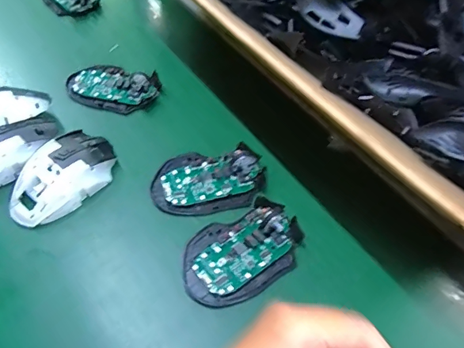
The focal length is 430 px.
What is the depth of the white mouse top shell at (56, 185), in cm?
43.2
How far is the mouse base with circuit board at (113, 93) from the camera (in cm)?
52.8
